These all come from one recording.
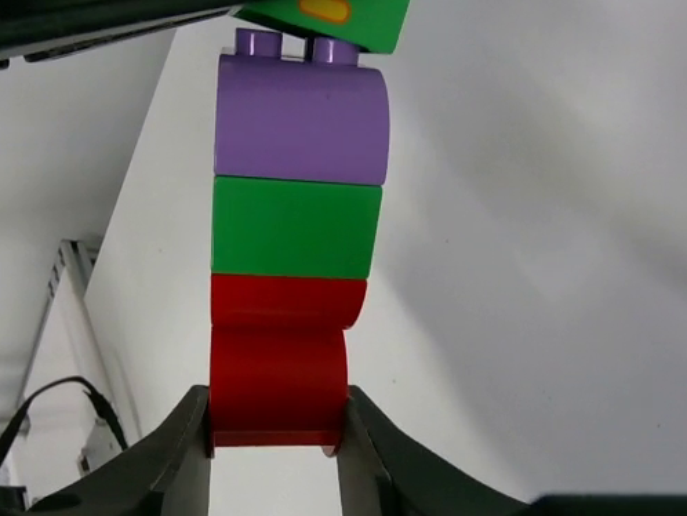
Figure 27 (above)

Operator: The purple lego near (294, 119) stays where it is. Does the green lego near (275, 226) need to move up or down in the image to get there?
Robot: up
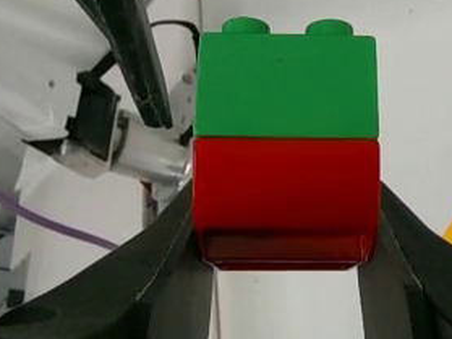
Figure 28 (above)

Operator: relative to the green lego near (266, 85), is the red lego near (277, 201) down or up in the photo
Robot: down
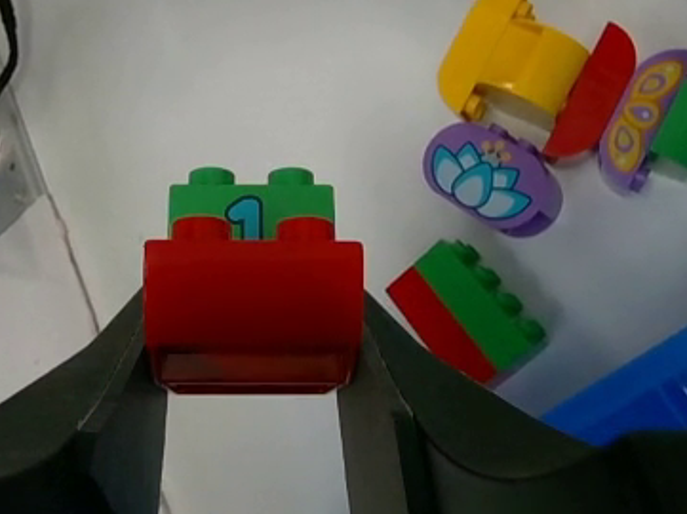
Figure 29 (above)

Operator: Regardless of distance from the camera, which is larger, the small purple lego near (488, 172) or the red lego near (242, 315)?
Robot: the small purple lego
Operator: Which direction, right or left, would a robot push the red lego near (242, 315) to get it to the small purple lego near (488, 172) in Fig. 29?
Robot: right
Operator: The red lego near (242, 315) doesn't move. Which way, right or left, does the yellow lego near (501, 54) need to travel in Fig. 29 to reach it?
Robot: left
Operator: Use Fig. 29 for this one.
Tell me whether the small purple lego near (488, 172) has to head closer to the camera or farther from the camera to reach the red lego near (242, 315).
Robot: closer
